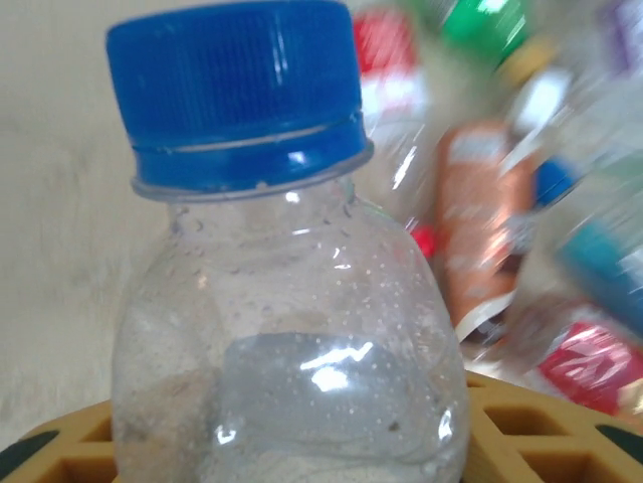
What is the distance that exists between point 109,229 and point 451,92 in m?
0.28

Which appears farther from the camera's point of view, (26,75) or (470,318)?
(26,75)

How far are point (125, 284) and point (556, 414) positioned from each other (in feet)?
0.97

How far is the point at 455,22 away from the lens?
0.26m

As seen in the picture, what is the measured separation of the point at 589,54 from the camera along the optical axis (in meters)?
0.26

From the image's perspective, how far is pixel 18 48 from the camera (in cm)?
32.7

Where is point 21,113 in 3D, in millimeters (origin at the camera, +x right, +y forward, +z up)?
(-244, 319, 103)

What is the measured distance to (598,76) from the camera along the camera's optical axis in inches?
10.07

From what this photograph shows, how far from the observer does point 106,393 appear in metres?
0.28

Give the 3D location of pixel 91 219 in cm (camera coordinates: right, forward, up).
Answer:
(-17.6, 30.3, 1.5)

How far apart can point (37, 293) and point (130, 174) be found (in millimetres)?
115

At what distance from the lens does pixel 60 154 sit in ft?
1.02

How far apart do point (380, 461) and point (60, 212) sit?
33.5 cm

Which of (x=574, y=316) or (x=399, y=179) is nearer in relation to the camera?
(x=574, y=316)

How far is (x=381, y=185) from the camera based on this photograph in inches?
11.51

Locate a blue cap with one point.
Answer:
[241,91]

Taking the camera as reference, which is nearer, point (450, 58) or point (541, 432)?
point (541, 432)

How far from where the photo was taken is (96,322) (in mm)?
292
